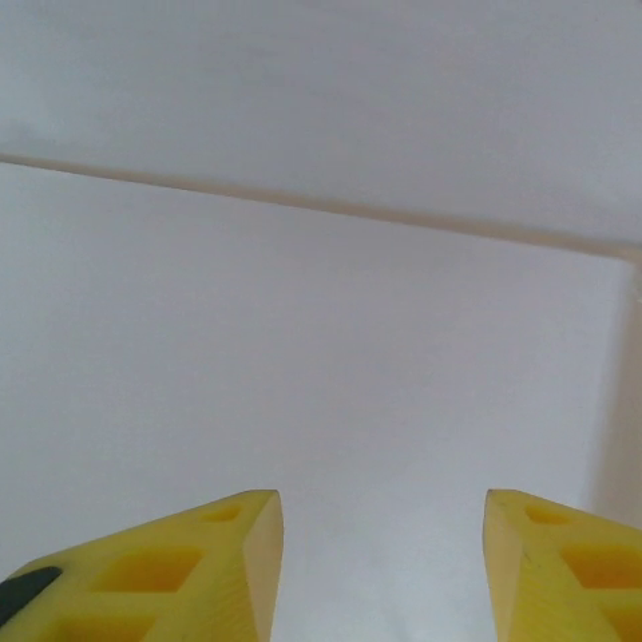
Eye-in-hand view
**The loose sheet seen at x=343, y=107: how far above or below the gripper axis, as the wrist camera sees it (inches)? Use a full sentence.**
In the gripper frame, the vertical correction needed to align with the loose sheet seen at x=343, y=107 is 2.4 inches up.

**Tell me which way, left or right, the TCP should go for the loose sheet seen at x=343, y=107. Use a full sentence.**
Relative to the end effector, the loose sheet seen at x=343, y=107 falls on the left.

**Where along the depth axis is the loose sheet seen at x=343, y=107, counting from the camera (inches)? Use a full sentence.**
From the lens, the loose sheet seen at x=343, y=107 is about 6.7 inches away.

